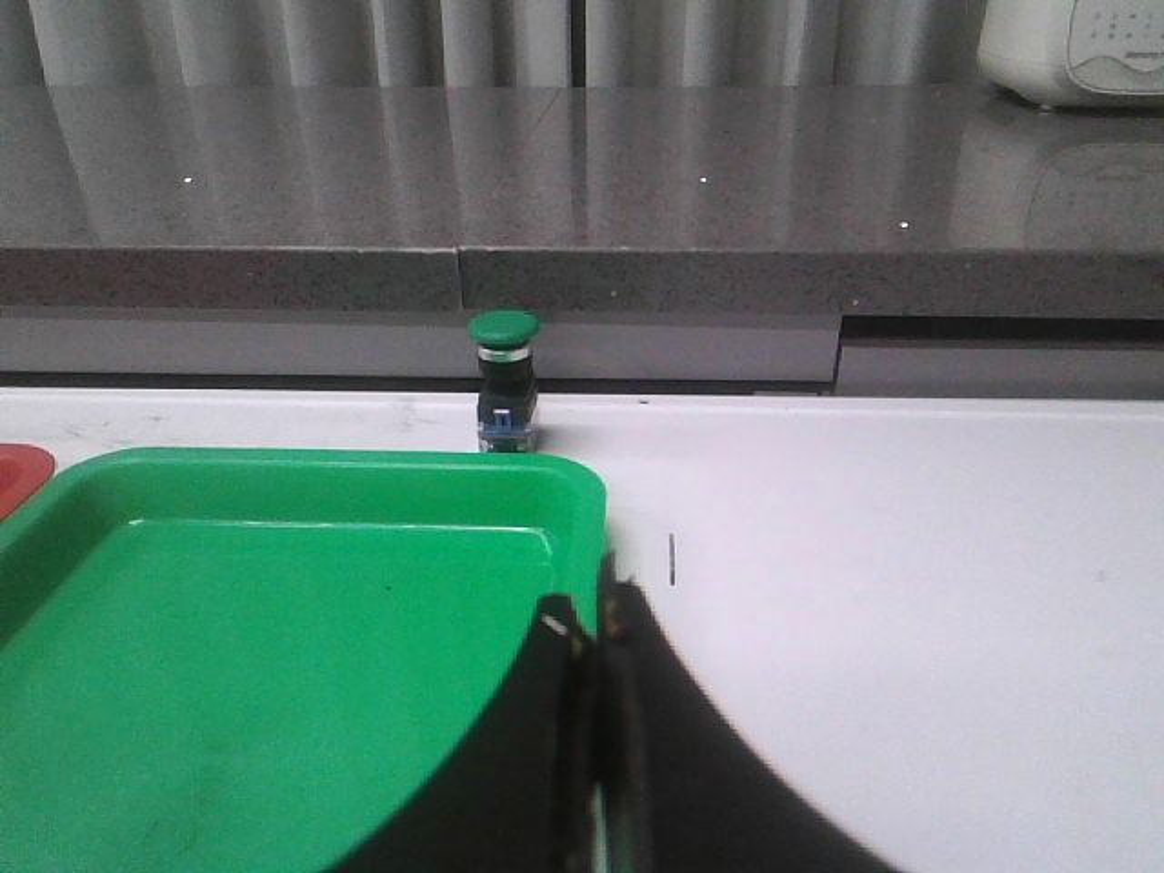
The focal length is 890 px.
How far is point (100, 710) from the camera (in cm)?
33.1
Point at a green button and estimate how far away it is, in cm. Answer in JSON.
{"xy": [502, 328], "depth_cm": 46.2}
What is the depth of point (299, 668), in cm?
34.8
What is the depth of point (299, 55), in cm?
105.4
